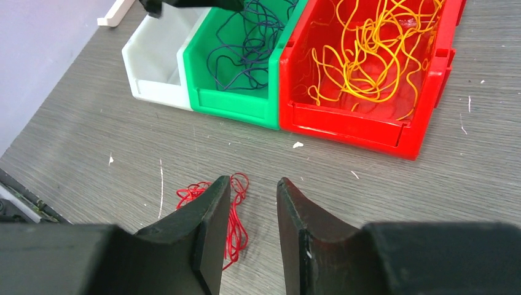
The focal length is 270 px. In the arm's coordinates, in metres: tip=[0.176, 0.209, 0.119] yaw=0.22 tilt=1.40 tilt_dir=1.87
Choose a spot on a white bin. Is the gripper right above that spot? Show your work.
White bin: at (158, 42)
Where the gripper would land: (303, 226)
Gap right in the image ~ -0.177 m
Gap up in the image ~ 0.268 m
Image right, in the arm's axes = (cos(yaw), sin(yaw)) = (cos(0.22), sin(0.22)) = (0.976, 0.218)
Image up, in the arm's axes = (-sin(yaw), cos(yaw)) = (-0.218, 0.976)
Move = gap right * image right + gap up * image up = -0.177 * (0.976, 0.218) + 0.268 * (-0.218, 0.976) = (-0.231, 0.223) m
Goal = tip + move = (0.176, 0.209) + (-0.231, 0.223) = (-0.055, 0.432) m
Distance to move = sqrt((-0.231)**2 + 0.223**2) = 0.321 m
Lined up (within 0.02 m)? 0.321 >= 0.02, so no
